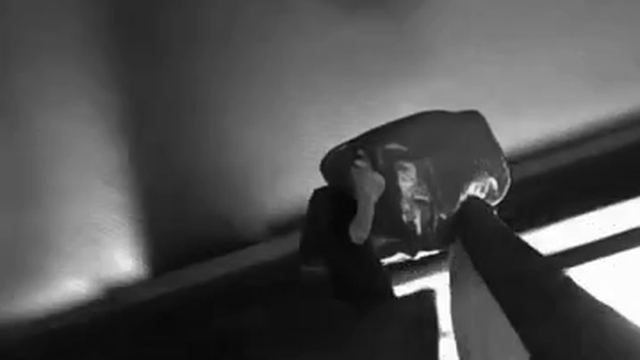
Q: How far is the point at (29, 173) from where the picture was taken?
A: 12.2 cm.
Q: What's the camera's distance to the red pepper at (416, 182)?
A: 9.1 cm.
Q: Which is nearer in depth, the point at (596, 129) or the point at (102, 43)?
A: The point at (102, 43).
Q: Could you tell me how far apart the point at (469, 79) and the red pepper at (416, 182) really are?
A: 4.1 cm.
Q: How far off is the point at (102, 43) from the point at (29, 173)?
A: 4.0 cm.
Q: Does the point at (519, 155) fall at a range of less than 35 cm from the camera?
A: Yes.
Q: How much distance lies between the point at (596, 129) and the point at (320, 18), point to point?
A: 9.1 cm.
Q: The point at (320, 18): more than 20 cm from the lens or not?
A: No.
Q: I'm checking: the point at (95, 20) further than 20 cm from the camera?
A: No.
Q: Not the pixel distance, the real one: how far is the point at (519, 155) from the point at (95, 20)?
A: 11.0 cm.
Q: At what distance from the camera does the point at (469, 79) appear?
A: 12.1 cm.
